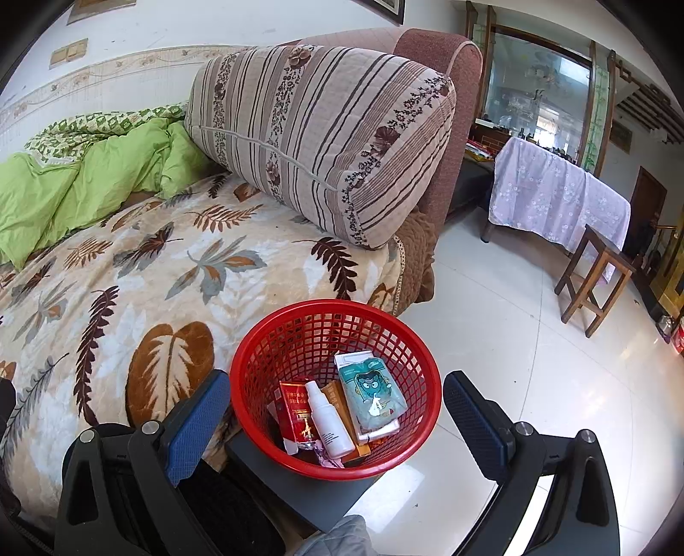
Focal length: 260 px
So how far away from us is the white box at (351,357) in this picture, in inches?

Roughly 12.6 inches.

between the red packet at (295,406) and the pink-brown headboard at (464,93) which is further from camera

The pink-brown headboard is further away.

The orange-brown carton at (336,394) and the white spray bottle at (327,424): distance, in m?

Around 0.043 metres, point to point.

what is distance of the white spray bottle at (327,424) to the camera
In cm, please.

I'd estimate 26.2 centimetres.

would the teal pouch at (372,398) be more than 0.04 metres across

Yes

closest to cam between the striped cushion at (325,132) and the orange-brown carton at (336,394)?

The orange-brown carton is nearer.

